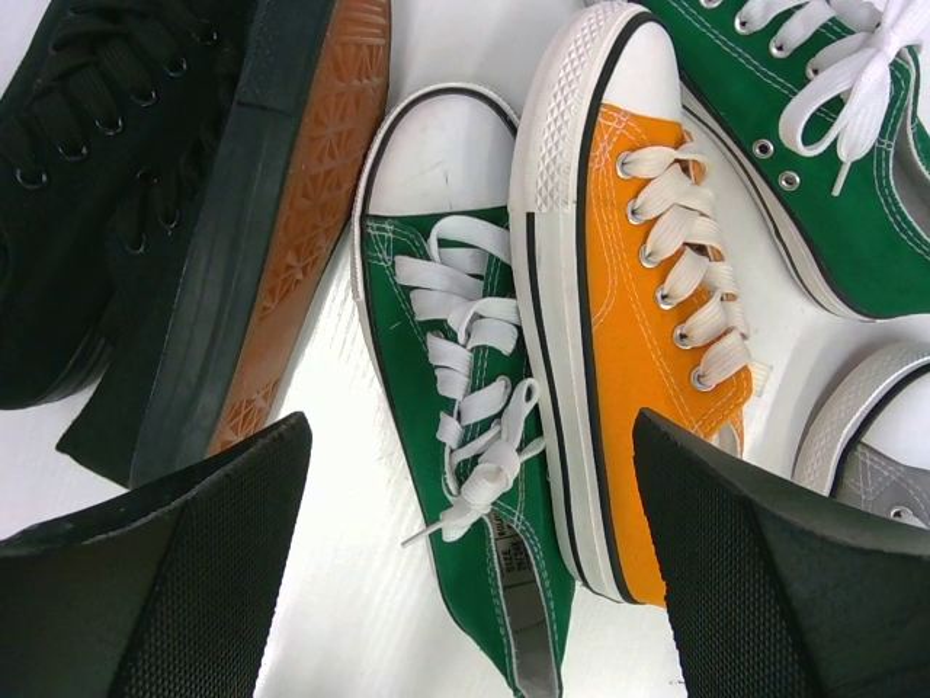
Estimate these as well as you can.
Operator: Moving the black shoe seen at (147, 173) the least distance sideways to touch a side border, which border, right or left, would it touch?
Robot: left
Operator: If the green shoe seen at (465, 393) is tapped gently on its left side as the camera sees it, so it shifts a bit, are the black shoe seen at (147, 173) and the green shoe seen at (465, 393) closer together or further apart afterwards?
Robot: further apart
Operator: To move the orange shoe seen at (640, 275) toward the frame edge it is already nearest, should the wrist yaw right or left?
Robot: left
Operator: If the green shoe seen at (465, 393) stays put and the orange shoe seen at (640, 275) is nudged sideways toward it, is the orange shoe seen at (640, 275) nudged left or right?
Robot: left
